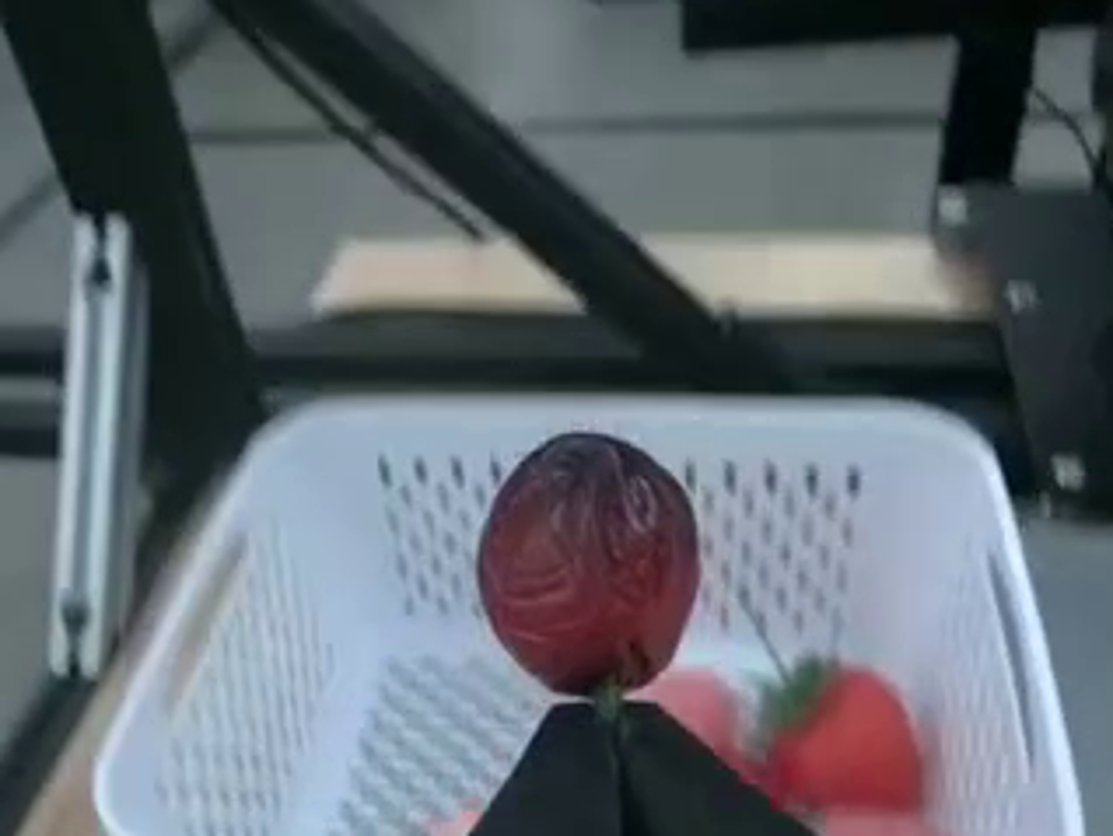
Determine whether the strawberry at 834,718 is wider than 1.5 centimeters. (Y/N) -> Y
